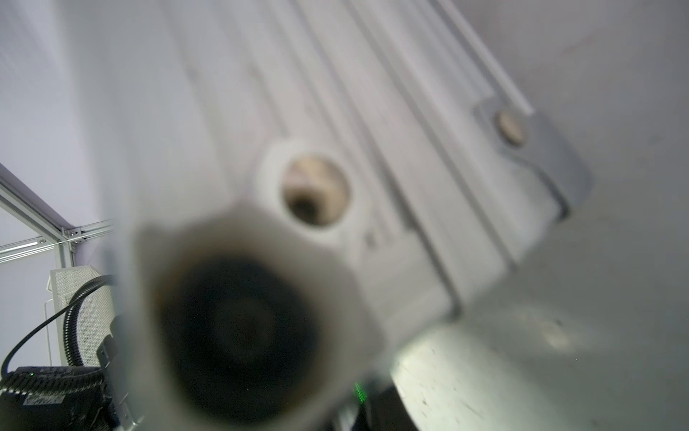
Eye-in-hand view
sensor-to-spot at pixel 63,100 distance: 476 mm.
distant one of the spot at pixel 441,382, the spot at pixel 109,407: The spot at pixel 109,407.
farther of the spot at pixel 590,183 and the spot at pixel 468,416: The spot at pixel 468,416.
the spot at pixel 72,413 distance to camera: 197 mm.
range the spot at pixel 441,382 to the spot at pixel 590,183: 89 mm.
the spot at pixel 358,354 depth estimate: 74 mm.
